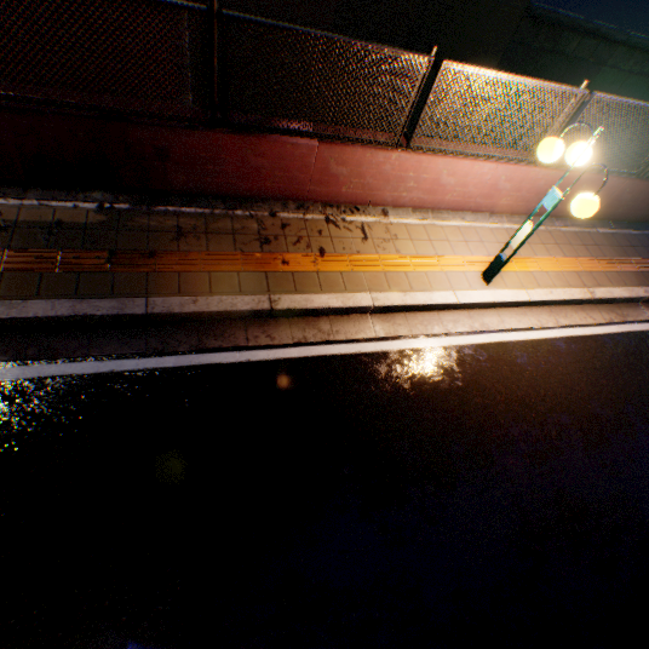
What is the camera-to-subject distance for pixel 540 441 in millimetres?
4843

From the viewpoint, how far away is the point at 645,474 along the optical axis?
491 centimetres

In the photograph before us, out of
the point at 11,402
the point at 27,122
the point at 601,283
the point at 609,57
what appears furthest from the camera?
the point at 609,57

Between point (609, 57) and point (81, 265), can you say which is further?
point (609, 57)

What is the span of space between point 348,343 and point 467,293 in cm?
213

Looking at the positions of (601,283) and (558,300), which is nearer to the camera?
(558,300)

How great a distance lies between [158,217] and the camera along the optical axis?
17.3 feet

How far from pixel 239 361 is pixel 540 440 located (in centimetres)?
396

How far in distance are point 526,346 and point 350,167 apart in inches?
148

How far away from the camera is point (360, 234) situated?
5.98 meters

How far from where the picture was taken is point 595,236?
7538 mm

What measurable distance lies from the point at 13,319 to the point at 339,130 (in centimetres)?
427

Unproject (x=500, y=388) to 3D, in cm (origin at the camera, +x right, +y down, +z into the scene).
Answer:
(243, 88, 518)

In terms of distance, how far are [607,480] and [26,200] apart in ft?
26.4

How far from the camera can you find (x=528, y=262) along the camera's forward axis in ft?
21.5

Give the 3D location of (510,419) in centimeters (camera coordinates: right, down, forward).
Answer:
(245, 125, 493)

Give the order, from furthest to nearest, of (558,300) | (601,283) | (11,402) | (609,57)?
1. (609,57)
2. (601,283)
3. (558,300)
4. (11,402)

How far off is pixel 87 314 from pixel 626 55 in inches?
1046

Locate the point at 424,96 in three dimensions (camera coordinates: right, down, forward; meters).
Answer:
(4.93, -11.17, 18.92)

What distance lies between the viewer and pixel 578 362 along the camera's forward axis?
5.78 meters

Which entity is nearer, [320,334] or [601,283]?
[320,334]

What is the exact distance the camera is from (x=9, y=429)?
372 centimetres

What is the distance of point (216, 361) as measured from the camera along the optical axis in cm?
453
